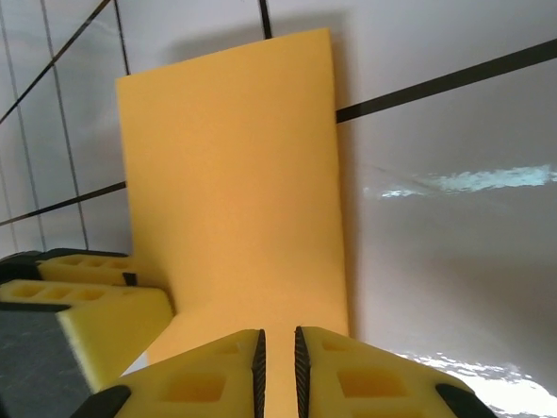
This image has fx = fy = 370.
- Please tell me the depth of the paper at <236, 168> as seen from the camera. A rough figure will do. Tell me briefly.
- Maybe 13 cm.
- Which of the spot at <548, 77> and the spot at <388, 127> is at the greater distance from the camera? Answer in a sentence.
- The spot at <388, 127> is deeper.
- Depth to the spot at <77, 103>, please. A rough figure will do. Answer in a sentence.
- The camera is 24 cm from the spot at <77, 103>.
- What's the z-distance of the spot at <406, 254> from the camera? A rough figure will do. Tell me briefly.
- Close to 11 cm.
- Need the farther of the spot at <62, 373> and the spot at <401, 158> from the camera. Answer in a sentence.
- The more distant is the spot at <62, 373>.
